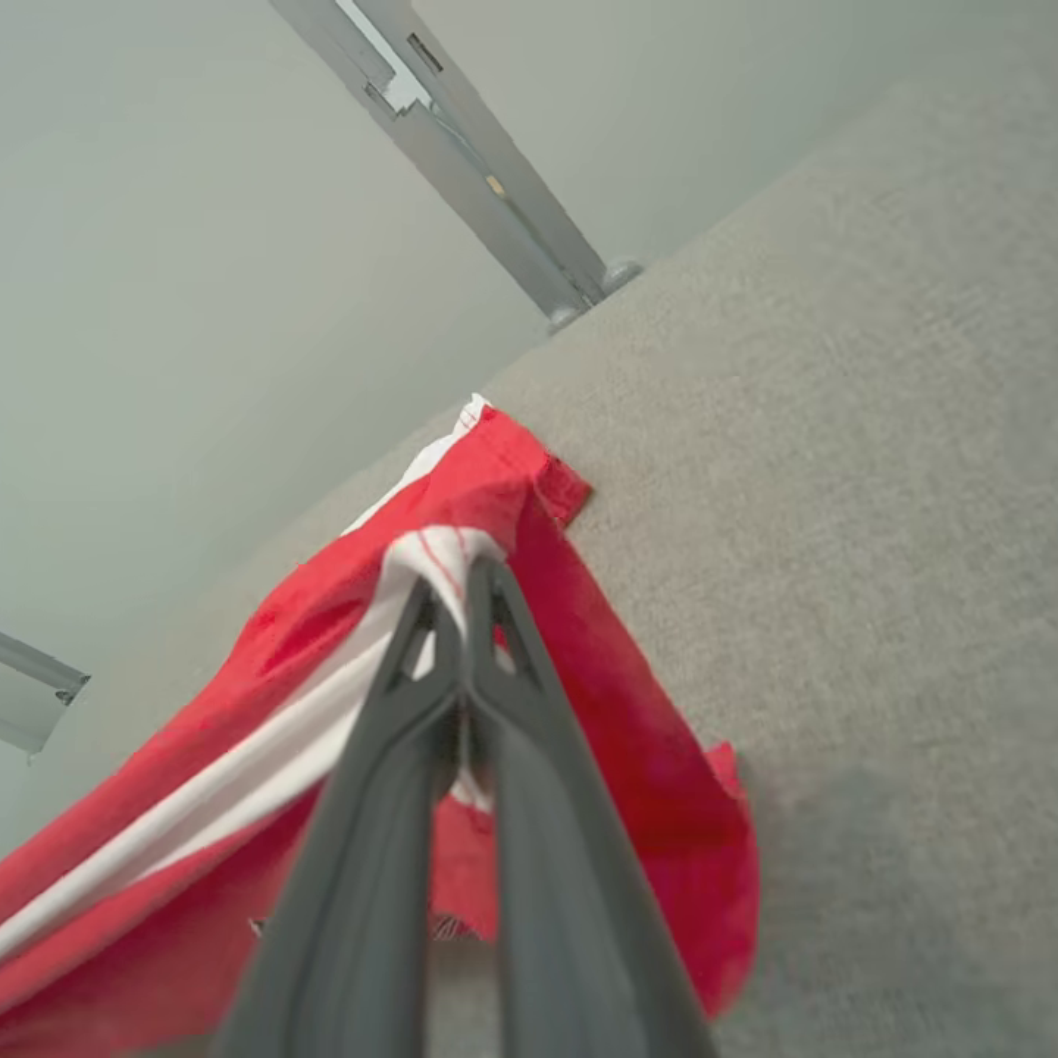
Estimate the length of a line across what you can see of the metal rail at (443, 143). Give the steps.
Physical span ≈ 7.5 cm
Endpoints: (416, 168), (486, 107)
Span in the image = √((486 − 416)² + (168 − 107)²) = 93 px
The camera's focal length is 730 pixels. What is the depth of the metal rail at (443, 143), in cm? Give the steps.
Distance = focal length × physical span / span in the image = 730 × 7.5 / 93 = 58.9 cm
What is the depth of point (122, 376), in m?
0.76
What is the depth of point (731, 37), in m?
0.55
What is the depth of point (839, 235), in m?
0.28
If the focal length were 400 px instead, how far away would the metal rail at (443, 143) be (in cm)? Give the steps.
Distance = focal length × physical span / span in the image = 400 × 7.5 / 93 = 32.3 cm
